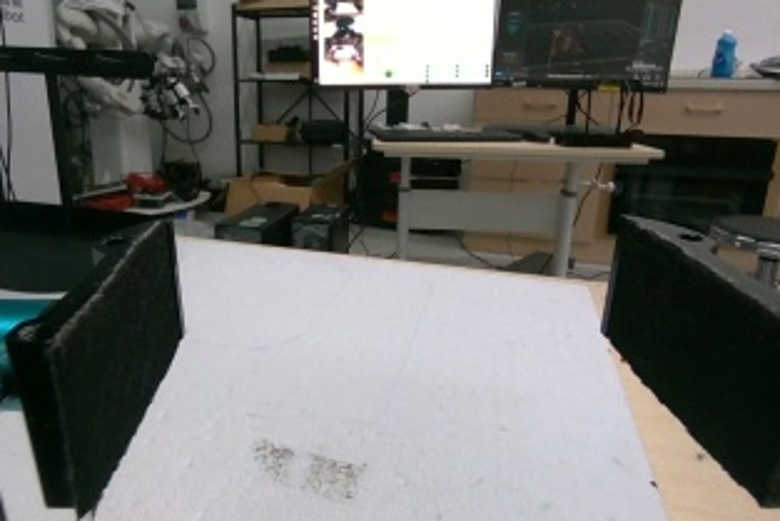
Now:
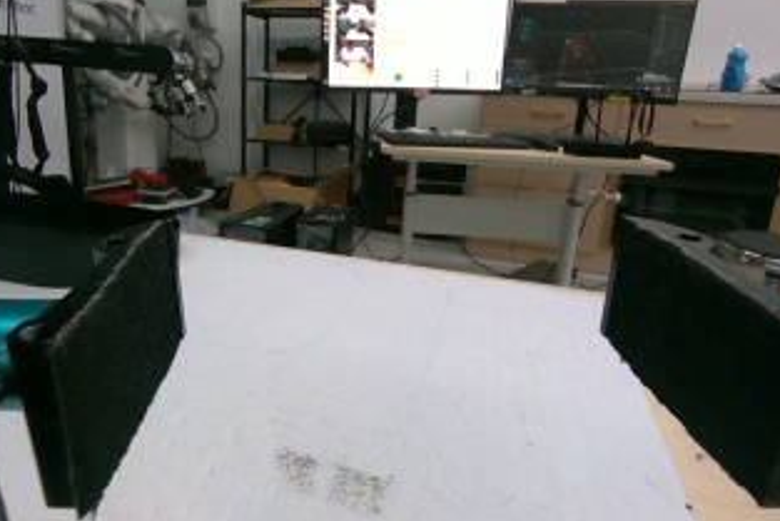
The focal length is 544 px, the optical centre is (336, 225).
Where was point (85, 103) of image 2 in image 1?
[79, 110]
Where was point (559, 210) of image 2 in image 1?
[553, 201]
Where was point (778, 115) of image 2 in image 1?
[769, 100]
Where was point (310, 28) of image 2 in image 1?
[300, 28]
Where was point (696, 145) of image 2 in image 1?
[688, 132]
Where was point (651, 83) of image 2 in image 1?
[641, 72]
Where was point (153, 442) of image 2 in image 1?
[134, 438]
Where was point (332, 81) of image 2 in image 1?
[323, 79]
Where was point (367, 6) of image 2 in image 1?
[355, 4]
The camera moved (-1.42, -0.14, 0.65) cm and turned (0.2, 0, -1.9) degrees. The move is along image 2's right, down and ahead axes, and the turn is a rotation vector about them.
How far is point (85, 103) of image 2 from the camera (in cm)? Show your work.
Match in image 1: (79, 110)
Lens distortion: small
With the camera's turn undone = (79, 110) rotated by (-0.2, 0, 1.9) degrees = (83, 104)
Parallax in x = 83 - 85 = -2 px, too small to triangulate
Depth: about 279.8 cm
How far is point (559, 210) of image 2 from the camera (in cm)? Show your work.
Match in image 1: (553, 201)
Lens distortion: small
With the camera's turn undone = (553, 201) rotated by (-0.2, 0, 1.9) degrees = (554, 210)
Parallax in x = 554 - 559 = -5 px, too small to triangulate
Depth: about 183.9 cm
